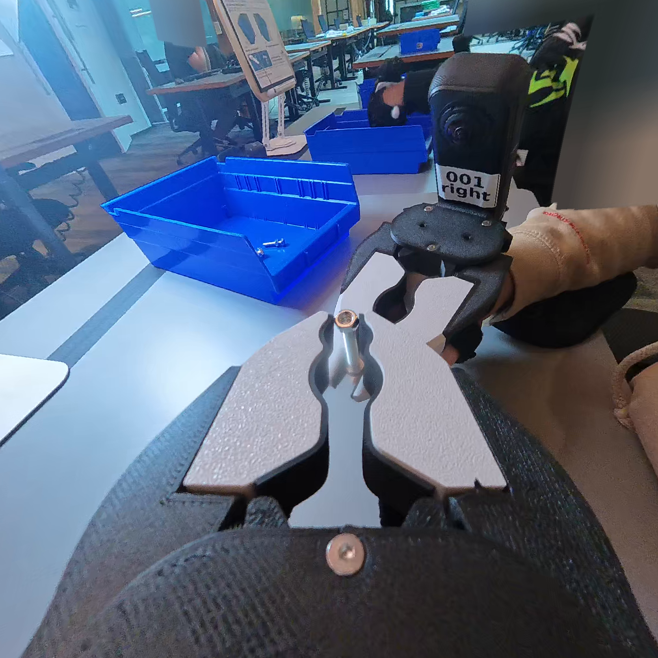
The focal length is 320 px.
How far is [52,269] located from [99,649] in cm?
246.2

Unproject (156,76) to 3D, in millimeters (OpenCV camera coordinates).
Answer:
(-1731, -2559, 3434)

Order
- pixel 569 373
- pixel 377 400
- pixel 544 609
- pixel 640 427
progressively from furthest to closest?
pixel 569 373
pixel 640 427
pixel 377 400
pixel 544 609

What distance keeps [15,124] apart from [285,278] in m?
4.763

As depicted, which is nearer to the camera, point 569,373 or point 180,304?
point 569,373

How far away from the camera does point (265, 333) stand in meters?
0.371

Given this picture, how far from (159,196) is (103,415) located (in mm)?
356

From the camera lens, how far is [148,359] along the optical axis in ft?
1.218

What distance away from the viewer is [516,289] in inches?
10.01

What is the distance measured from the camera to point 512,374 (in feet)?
0.905

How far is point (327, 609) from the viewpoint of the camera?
0.043 meters

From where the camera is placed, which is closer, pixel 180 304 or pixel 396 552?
pixel 396 552

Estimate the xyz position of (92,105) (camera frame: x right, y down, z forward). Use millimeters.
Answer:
(-2946, -2803, 4291)

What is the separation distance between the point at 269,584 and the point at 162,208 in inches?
23.08

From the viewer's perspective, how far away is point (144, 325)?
420 mm

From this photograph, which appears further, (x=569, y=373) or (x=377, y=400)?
(x=569, y=373)

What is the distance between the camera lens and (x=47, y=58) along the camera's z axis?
3830 mm

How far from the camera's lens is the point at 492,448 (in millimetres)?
69

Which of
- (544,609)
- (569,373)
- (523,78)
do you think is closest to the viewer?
(544,609)

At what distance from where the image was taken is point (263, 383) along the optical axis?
90 mm

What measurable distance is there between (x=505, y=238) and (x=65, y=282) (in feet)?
2.072

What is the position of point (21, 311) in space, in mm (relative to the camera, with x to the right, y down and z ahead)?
(-442, -23, 491)

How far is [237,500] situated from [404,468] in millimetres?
34
